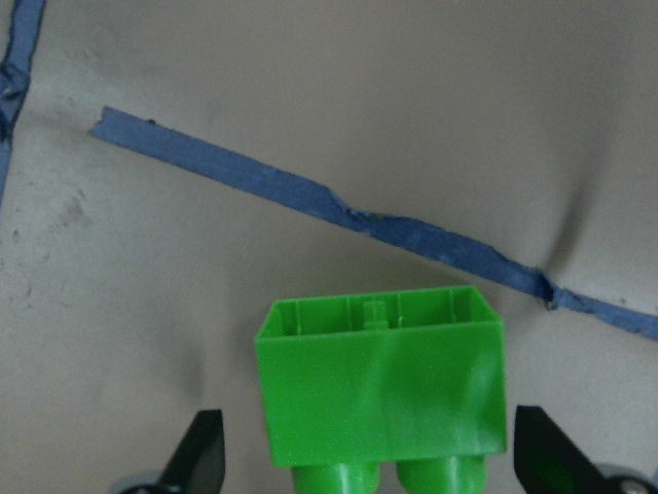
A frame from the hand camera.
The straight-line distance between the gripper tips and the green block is 4.7 cm.
